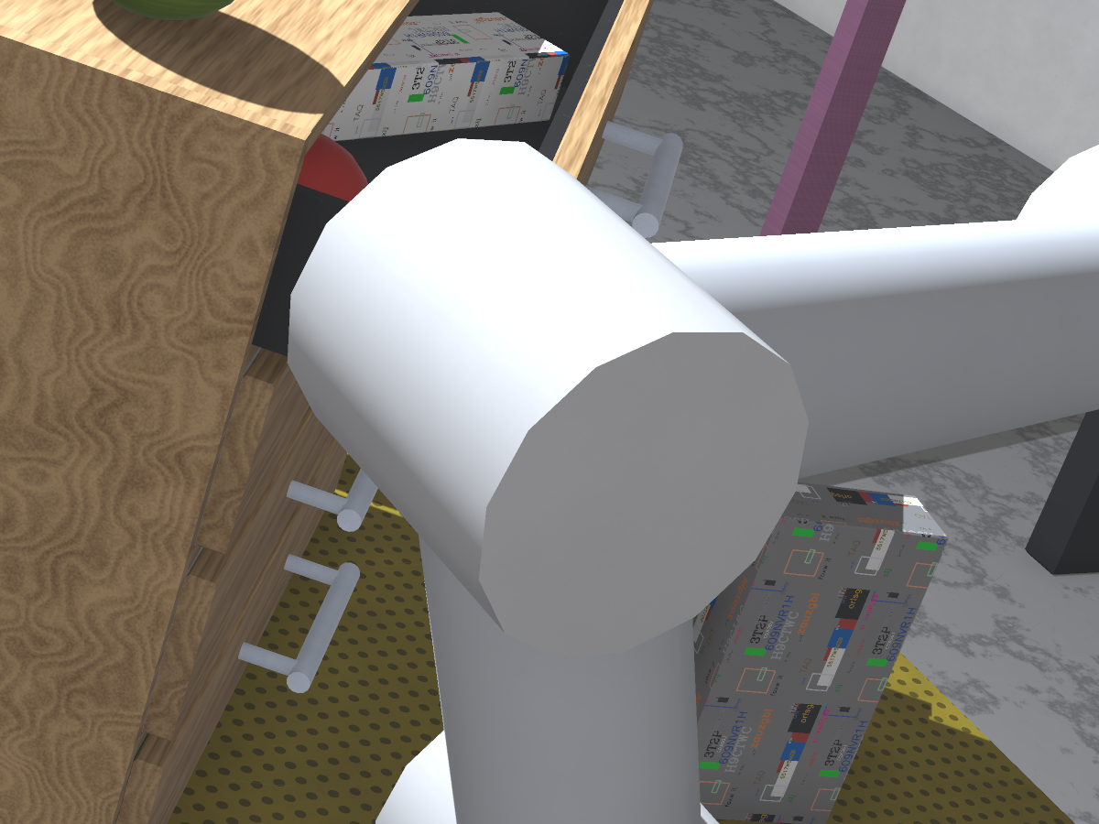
How far from the camera would you say the box at [807, 650] is? Reply in plain English.
Its depth is about 47.2 in.
From the camera's point of view, which is nearer: the spot at pixel [128, 660] or the spot at pixel [297, 581]? Reply in plain English.
It's the spot at pixel [128, 660].
Along the viewing direction, how far away is the spot at pixel [114, 692]? Reply in plain English.
That's 37.9 in.
Is the spot at pixel [891, 786] more in the foreground than the spot at pixel [210, 699]? True or false?
False
What's the range from the camera to the spot at pixel [1031, 184]? Reply in plain English.
Close to 181.0 in.
Estimate the camera's range to the spot at pixel [26, 658]. Reply in plain English.
About 37.9 in.
